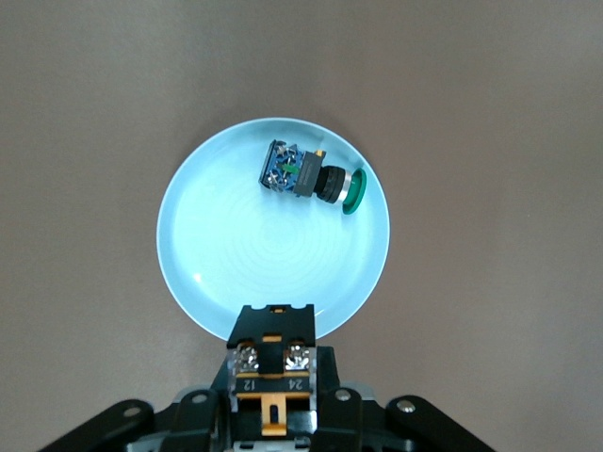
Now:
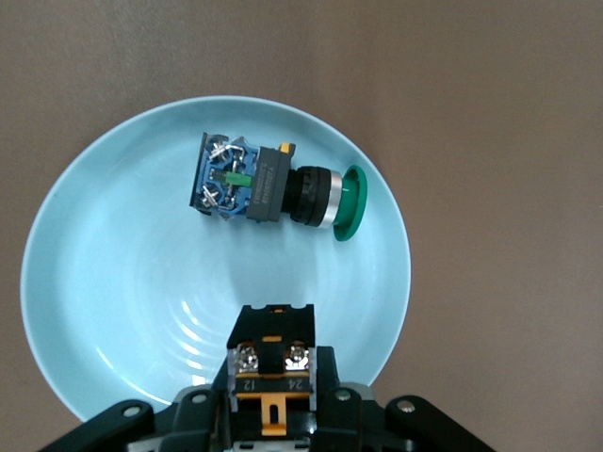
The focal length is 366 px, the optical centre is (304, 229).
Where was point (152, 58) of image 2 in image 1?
[244, 90]
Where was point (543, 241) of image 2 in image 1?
[484, 234]
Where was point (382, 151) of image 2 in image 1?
[378, 161]
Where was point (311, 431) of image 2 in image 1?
moved
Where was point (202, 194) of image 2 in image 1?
[268, 175]
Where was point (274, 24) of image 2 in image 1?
[319, 75]
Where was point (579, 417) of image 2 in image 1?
[500, 364]
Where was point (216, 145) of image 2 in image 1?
[280, 147]
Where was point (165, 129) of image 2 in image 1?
[248, 134]
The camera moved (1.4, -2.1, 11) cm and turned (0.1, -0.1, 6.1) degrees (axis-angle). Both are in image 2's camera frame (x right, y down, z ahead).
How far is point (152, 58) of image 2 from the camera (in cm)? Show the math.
In image 1: (244, 90)
Lens distortion: small
Without the rotation = (244, 90) rotated by (-0.1, 0.1, -6.1) degrees = (230, 98)
Parallax in x = 230 - 152 = 78 px
Pixels from centre = 230 - 304 = -74 px
Depth = (focal length · move right - pixels from centre · move ahead) / parallax = (366 · 1.4 - (-74) · 11) / 78 = (512.4 - (-814)) / 78 = 1326.4 / 78 = 17.0 cm
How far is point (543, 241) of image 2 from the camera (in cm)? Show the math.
In image 1: (484, 234)
Lens distortion: small
Without the rotation = (484, 234) rotated by (-0.1, 0.1, -6.1) degrees = (484, 215)
Parallax in x = 484 - 543 = -59 px
Pixels from centre = 484 - 304 = 180 px
Depth = (focal length · move right - pixels from centre · move ahead) / parallax = (366 · 1.4 - 180 · 11) / (-59) = (512.4 - 1980) / (-59) = -1467.6 / (-59) = 24.9 cm
